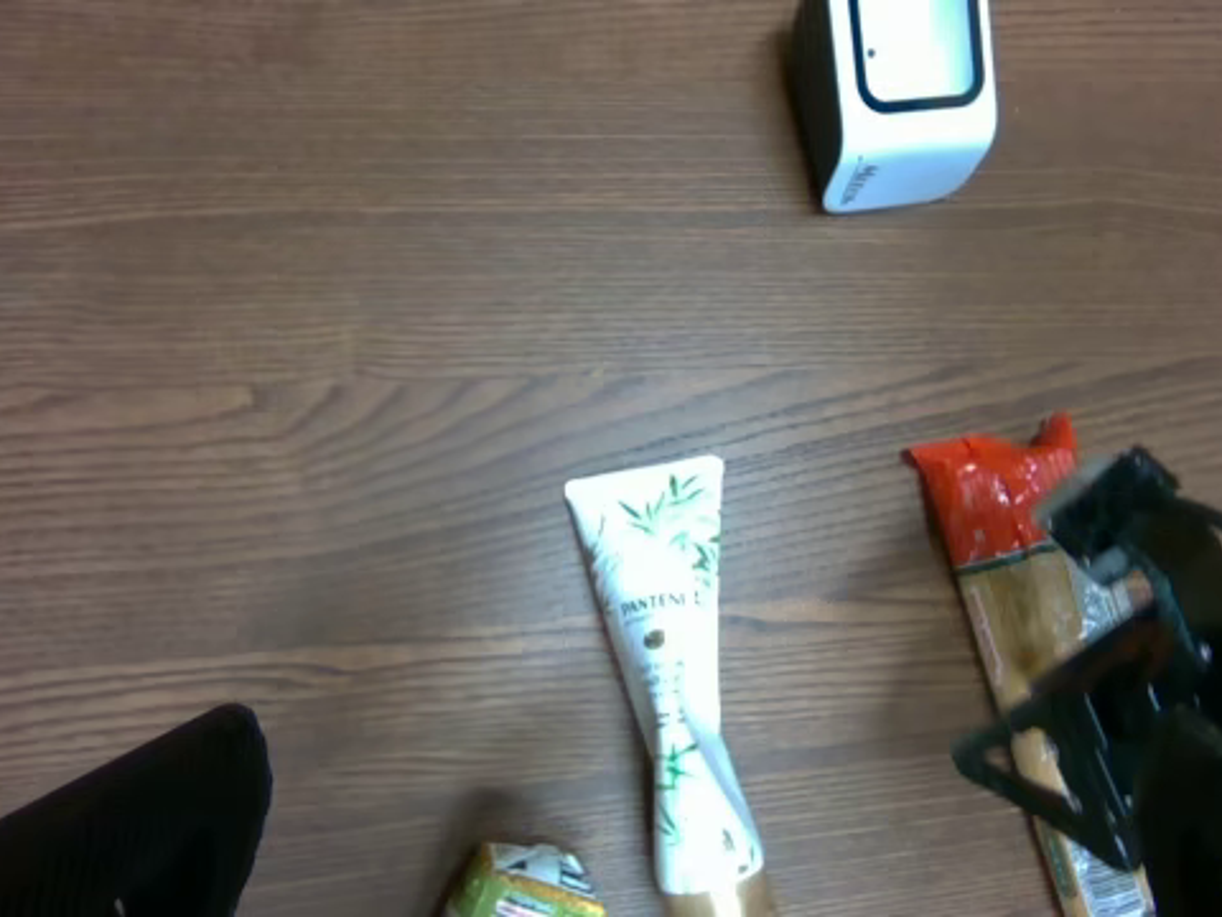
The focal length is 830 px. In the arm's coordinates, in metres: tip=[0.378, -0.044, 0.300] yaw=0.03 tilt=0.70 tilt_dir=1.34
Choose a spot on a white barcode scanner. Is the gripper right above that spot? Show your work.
White barcode scanner: at (892, 54)
Going straight down, the gripper lands at: (546, 671)
Gap right in the picture: about 0.153 m
Gap up in the picture: about 0.301 m
Picture right, in the arm's axes = (cos(yaw), sin(yaw)) = (cos(0.03), sin(0.03)) = (1.000, 0.030)
Picture up, in the arm's axes = (-sin(yaw), cos(yaw)) = (-0.030, 1.000)
Move = gap right * picture right + gap up * picture up = 0.153 * (1.000, 0.030) + 0.301 * (-0.030, 1.000) = (0.144, 0.306) m
Goal = tip + move = (0.378, -0.044) + (0.144, 0.306) = (0.522, 0.262) m
Length of the move = sqrt(0.144^2 + 0.306^2) = 0.338 m
Lined up (within 0.02 m)? 0.338 >= 0.02, so no
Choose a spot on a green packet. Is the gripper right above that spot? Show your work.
Green packet: at (523, 880)
Going straight down, the gripper lands at: (546, 671)
Gap right in the picture: about -0.008 m
Gap up in the picture: about -0.082 m
Picture right, in the arm's axes = (cos(yaw), sin(yaw)) = (cos(0.03), sin(0.03)) = (1.000, 0.030)
Picture up, in the arm's axes = (-sin(yaw), cos(yaw)) = (-0.030, 1.000)
Move = gap right * picture right + gap up * picture up = -0.008 * (1.000, 0.030) + (-0.082) * (-0.030, 1.000) = (-0.006, -0.082) m
Goal = tip + move = (0.378, -0.044) + (-0.006, -0.082) = (0.372, -0.126) m
Length of the move = sqrt((-0.006)^2 + (-0.082)^2) = 0.082 m
Lined up (within 0.02 m)? 0.082 >= 0.02, so no
